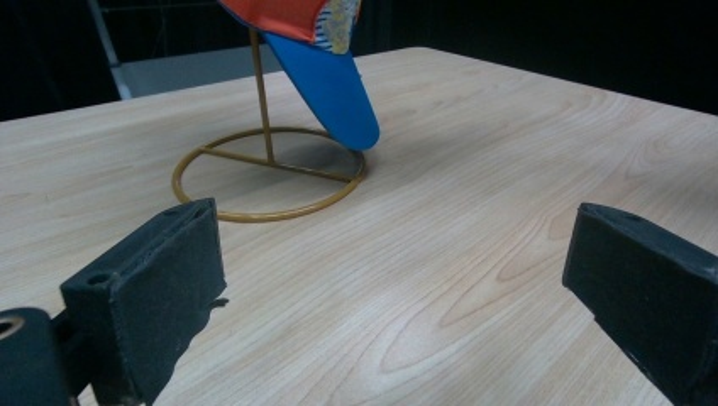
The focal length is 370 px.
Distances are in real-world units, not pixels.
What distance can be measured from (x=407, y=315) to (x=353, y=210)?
0.098m

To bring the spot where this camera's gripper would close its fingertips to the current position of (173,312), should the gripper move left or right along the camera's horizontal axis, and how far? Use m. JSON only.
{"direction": "left", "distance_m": 0.046}

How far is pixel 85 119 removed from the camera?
413mm

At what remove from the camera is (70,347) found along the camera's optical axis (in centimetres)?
5.5

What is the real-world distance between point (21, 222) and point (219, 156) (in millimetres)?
146

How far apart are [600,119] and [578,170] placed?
0.488ft

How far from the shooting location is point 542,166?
322mm

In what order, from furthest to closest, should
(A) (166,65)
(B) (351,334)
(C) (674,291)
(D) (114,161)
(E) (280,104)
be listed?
(A) (166,65)
(E) (280,104)
(D) (114,161)
(B) (351,334)
(C) (674,291)

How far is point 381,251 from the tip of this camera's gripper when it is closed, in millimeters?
119

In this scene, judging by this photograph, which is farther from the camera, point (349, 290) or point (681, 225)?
point (681, 225)

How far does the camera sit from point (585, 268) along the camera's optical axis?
8.6 centimetres

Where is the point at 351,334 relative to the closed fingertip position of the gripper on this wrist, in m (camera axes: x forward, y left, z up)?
(0.066, 0.013, -0.057)

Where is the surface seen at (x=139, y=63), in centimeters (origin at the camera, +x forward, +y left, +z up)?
(149.1, 89.7, 57.3)

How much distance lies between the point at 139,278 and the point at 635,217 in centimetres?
9.9

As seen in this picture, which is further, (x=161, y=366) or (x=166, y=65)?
(x=166, y=65)

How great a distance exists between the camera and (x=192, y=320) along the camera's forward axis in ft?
0.254

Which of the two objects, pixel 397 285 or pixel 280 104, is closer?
pixel 397 285

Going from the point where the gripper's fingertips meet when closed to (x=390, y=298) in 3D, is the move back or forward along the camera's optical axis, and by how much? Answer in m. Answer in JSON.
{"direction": "forward", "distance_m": 0.085}

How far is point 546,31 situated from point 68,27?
168.3cm

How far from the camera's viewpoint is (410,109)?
0.441 meters

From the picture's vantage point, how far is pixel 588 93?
0.495 m

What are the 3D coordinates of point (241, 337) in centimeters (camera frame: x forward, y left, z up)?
(17.8, 5.7, -6.5)

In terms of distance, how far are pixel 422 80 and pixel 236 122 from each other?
0.281 metres

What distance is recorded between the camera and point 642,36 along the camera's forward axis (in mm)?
990

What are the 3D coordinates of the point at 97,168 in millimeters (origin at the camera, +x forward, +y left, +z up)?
(317, 228, 31)

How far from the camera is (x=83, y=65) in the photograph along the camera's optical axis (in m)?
1.413

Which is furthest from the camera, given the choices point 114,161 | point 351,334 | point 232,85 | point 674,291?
point 232,85
